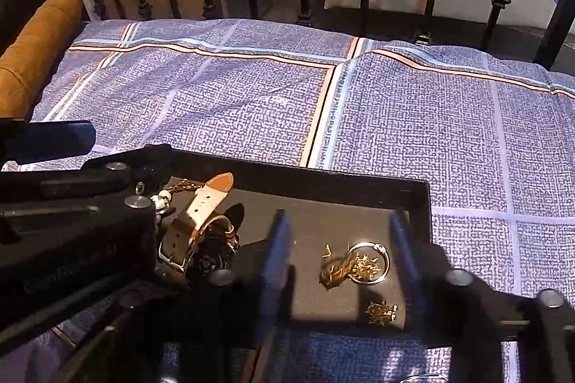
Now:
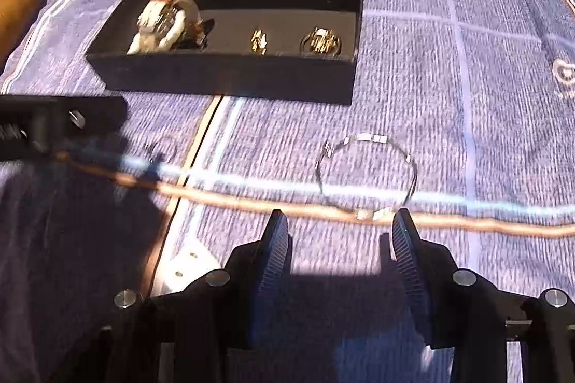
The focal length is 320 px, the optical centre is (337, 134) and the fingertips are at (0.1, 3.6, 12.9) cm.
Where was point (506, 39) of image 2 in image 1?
[557, 226]
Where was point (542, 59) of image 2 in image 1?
out of view
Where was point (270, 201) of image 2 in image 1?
out of view
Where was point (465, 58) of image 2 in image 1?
[520, 266]
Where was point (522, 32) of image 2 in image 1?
[572, 214]
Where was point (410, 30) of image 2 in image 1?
[467, 235]
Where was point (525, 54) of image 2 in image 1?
[573, 243]
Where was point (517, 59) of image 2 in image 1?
[565, 252]
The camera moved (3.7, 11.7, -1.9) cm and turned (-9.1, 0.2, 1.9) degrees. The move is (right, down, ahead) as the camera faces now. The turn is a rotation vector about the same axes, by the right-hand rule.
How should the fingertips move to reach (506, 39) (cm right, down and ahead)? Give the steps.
Match in image 1: (557, 226)
Lens distortion: too large to triangulate
Estimated depth ≈ 23.3 cm
Right of the camera ≈ 14.1 cm
Down from the camera ≈ -8.0 cm
Offset = (right, down, depth) − fingertips = (14.1, -8.0, 23.3) − (0.1, 3.6, 12.9) = (14.0, -11.6, 10.4) cm
Would closing now pinch that exact spot? no
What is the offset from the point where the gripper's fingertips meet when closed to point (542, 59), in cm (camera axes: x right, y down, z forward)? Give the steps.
Match in image 1: out of view, so can't triangulate
Estimated depth ≈ 22.1 cm
Right of the camera ≈ 17.0 cm
Down from the camera ≈ -6.2 cm
Offset = (right, down, depth) − fingertips = (17.0, -6.2, 22.1) − (0.1, 3.6, 12.9) = (16.9, -9.8, 9.2) cm
Would closing now pinch that exact spot? no
